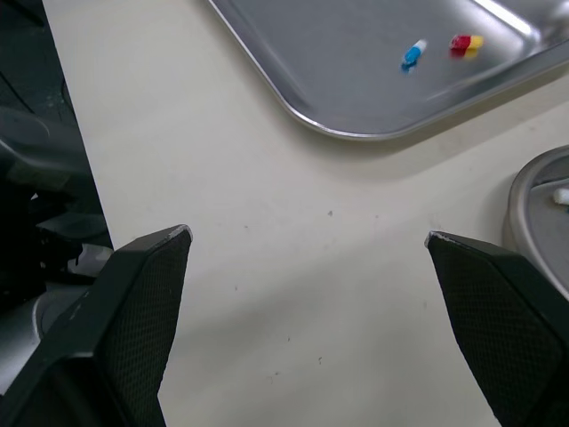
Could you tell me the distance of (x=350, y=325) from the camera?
13.9 centimetres

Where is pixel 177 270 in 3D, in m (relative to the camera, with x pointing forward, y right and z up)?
(0.090, -0.028, -0.014)

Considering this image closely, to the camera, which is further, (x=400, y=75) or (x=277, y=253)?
(x=400, y=75)

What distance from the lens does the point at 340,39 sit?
0.771 ft

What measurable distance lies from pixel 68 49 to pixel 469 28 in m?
0.281

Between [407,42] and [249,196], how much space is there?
0.159m

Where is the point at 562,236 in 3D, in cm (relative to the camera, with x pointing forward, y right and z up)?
(15.3, 12.5, -0.9)

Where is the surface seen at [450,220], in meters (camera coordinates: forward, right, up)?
(0.164, 0.079, -0.002)

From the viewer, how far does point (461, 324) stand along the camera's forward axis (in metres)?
0.085

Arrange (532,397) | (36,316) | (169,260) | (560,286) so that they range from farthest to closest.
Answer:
1. (36,316)
2. (560,286)
3. (169,260)
4. (532,397)

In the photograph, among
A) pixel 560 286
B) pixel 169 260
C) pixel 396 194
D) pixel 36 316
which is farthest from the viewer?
pixel 36 316

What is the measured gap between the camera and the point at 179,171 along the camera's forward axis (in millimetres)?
185

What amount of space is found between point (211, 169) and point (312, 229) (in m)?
0.064

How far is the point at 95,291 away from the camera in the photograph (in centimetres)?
6.2

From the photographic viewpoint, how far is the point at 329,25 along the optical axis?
243 mm

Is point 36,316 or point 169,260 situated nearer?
point 169,260

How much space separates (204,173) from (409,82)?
13.7 centimetres

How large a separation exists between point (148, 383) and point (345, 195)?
0.127m

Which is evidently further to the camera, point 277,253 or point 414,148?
point 414,148

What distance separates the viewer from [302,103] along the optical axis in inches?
7.50

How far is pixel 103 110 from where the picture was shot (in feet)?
0.689

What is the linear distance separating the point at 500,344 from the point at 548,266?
7.8 cm

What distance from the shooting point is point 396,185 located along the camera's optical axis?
0.174 meters
